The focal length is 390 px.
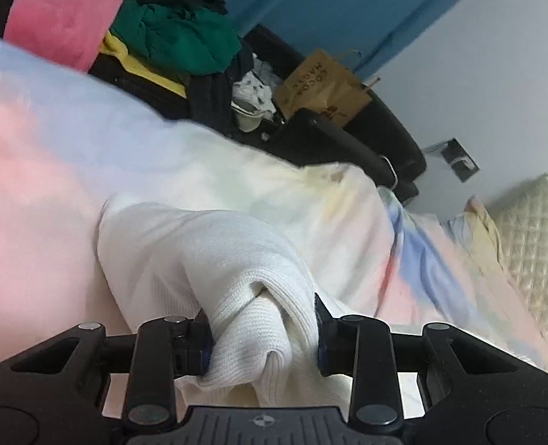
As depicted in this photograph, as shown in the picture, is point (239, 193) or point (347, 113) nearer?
point (239, 193)

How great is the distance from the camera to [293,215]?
514mm

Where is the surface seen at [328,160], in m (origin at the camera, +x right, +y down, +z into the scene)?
(0.149, -0.170, 1.064)

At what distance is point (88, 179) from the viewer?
306 millimetres

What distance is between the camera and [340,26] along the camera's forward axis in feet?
5.328

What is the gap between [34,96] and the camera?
300 mm

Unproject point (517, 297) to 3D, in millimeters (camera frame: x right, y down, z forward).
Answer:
(778, 246, 1068)

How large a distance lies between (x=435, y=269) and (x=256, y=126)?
2.181 ft

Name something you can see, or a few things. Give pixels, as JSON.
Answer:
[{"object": "white garment", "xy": [209, 261]}]

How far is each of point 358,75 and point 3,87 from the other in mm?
1847

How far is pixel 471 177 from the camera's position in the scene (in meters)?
1.440

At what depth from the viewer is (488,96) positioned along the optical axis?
142.5 cm

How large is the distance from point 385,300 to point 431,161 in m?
1.211

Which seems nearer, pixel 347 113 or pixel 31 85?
pixel 31 85

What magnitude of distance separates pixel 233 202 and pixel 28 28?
2.202ft

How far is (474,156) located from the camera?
1.443m

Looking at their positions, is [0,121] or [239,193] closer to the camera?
[0,121]

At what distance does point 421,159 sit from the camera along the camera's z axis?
5.002 feet
